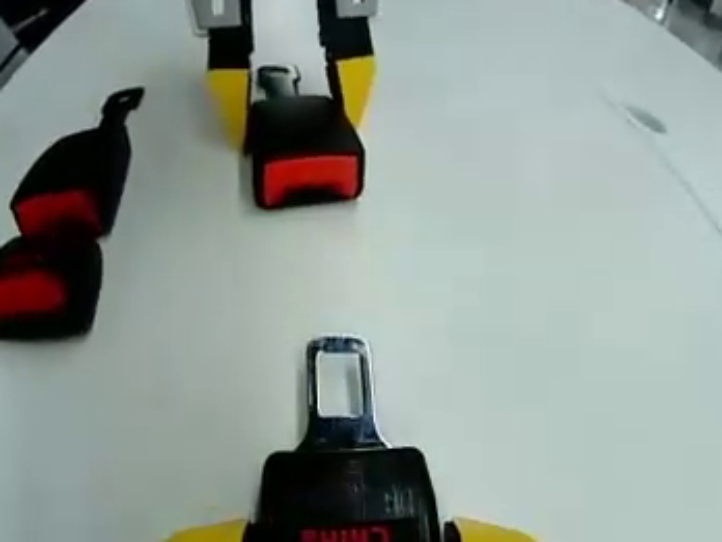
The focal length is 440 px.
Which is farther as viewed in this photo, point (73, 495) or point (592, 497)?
point (592, 497)

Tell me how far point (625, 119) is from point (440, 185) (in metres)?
0.284

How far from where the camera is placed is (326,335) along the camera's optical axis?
0.169 meters

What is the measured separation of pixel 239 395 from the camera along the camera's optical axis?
0.488ft

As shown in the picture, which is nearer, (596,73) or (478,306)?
(478,306)

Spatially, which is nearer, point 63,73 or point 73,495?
point 73,495

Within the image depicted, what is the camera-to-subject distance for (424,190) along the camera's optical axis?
0.773 ft

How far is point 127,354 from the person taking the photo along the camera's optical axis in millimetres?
153

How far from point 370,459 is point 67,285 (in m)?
0.130

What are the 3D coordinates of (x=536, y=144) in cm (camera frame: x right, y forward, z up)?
(12.6, 29.3, 9.5)

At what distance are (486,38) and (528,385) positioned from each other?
0.400 m

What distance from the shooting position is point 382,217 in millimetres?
217

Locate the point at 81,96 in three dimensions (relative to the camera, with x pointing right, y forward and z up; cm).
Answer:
(-22.4, 29.2, 15.5)

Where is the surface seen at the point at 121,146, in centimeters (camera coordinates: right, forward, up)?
(-12.6, 20.6, 7.2)

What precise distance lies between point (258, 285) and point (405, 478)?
0.102 metres

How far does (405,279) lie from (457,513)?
0.331 ft

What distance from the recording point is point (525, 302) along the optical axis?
194 millimetres

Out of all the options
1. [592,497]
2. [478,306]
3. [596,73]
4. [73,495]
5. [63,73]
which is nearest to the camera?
[73,495]

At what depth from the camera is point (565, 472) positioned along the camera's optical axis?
14.4 centimetres

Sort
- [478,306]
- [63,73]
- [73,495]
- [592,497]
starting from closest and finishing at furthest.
1. [73,495]
2. [592,497]
3. [478,306]
4. [63,73]

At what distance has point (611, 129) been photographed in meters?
0.343

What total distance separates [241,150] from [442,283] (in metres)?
0.135

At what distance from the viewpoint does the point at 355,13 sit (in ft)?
0.685
